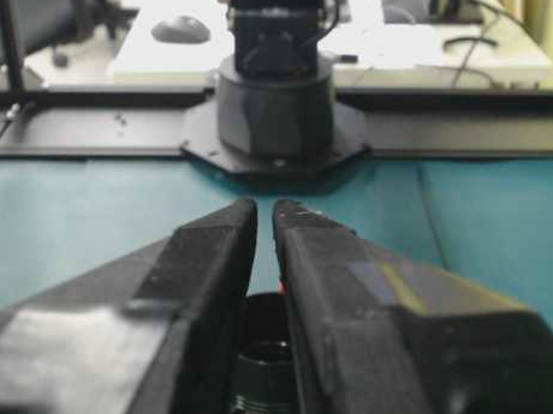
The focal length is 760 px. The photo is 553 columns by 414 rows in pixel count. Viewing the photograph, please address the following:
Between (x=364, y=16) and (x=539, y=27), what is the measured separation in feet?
2.44

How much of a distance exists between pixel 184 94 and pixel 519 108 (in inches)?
17.58

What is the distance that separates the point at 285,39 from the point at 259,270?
231 millimetres

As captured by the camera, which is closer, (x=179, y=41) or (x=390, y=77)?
(x=390, y=77)

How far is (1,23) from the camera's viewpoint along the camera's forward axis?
0.97 metres

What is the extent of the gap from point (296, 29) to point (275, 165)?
0.498 feet

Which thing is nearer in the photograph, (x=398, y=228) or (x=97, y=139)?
(x=398, y=228)

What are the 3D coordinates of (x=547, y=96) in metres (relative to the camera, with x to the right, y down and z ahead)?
(0.364, -0.149, 0.999)

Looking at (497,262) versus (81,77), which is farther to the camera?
(81,77)

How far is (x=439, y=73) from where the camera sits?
1.19 meters

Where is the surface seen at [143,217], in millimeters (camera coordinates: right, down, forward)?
(-129, 11, 741)

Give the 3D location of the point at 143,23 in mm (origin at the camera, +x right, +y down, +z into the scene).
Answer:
(-248, -344, 1415)

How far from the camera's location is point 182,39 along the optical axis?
51.88 inches

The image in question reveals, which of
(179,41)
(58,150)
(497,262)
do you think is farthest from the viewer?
(179,41)

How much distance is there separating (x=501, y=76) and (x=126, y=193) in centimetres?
69.7

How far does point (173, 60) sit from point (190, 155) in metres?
0.43

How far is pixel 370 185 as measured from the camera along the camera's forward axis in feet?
2.64

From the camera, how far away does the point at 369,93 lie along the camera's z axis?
1.00 metres

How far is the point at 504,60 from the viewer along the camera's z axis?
122.1 centimetres

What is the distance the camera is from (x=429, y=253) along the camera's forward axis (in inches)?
26.88

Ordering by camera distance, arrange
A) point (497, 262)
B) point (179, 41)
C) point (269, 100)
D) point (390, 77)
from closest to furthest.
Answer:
point (497, 262) → point (269, 100) → point (390, 77) → point (179, 41)

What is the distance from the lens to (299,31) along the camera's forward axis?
72.2 cm

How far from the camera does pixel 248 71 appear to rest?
29.99 inches
